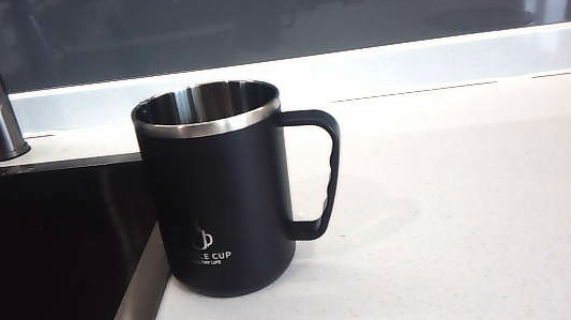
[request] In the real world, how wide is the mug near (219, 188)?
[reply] 11 cm
